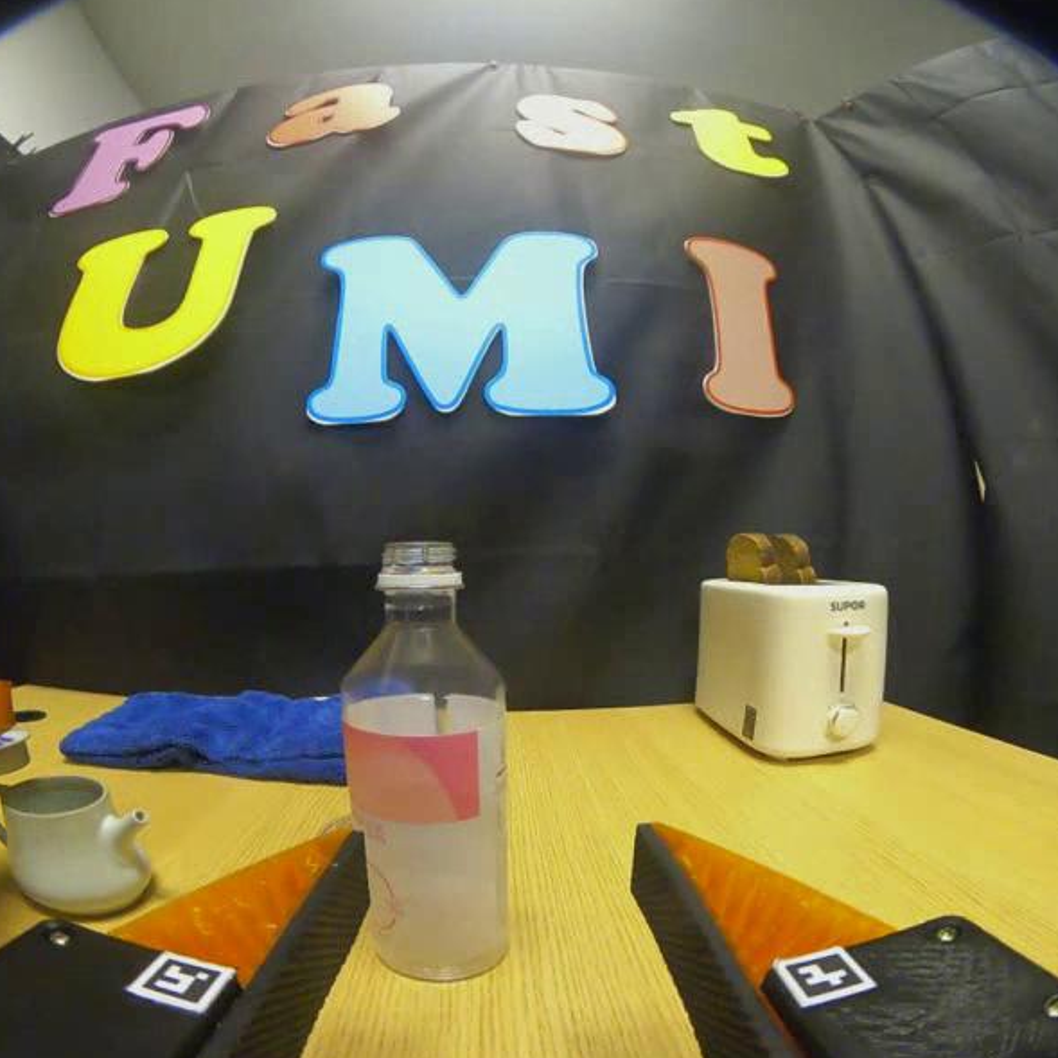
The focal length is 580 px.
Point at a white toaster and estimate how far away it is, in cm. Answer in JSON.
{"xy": [787, 636], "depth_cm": 40.4}
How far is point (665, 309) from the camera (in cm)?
62.9
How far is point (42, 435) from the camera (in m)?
0.61
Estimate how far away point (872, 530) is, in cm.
62.7
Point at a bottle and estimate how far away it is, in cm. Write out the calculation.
Location: (419, 687)
Edges: (346, 763), (503, 759)
Span in the image = √((503 − 346)² + (763 − 759)²) = 157 px
Real span ≈ 5.1 cm
Distance = focal length × real span / span in the image = 580 × 5.1 / 157 = 18.8 cm
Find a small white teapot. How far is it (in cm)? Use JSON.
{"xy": [76, 857], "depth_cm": 17.6}
